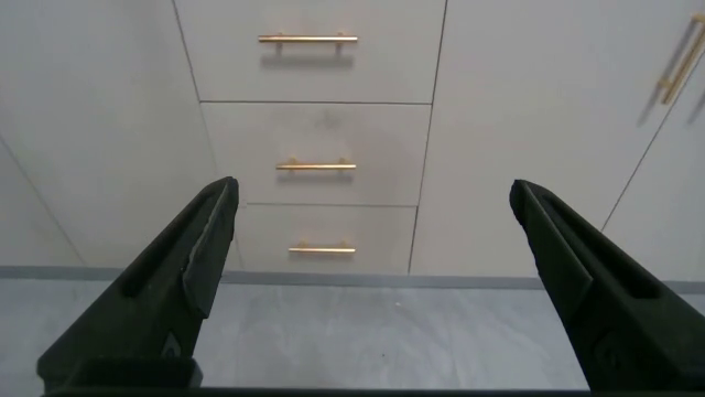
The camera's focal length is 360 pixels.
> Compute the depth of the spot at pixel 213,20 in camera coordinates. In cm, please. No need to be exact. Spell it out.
Fifty-three centimetres
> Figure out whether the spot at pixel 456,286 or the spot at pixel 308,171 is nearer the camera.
The spot at pixel 308,171
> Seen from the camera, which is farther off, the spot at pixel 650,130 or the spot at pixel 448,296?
The spot at pixel 448,296
